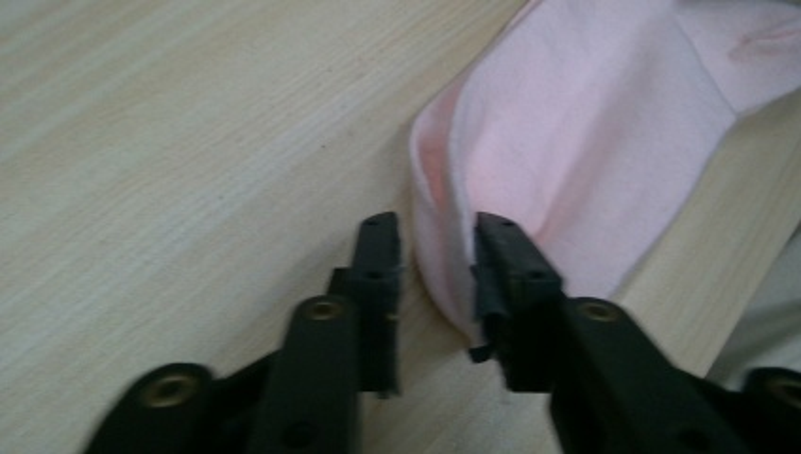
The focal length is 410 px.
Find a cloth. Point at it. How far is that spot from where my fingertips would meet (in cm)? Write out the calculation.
Where the fingertips would meet: at (437, 250), depth ≈ 11.2 cm
Cloth: at (528, 142), depth ≈ 11.6 cm
Forward = object depth - fingertip depth = 11.6 - 11.2 = 0.4 cm
Right of the fingertips ≈ 2.6 cm
Down from the fingertips ≈ -3.0 cm
Straight-line distance = √(forward² + right² + down²) = √(0.4² + 2.6² + (-3.0)²) = 4.0 cm
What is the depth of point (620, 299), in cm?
11.4
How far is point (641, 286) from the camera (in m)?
0.131
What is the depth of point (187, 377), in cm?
6.2
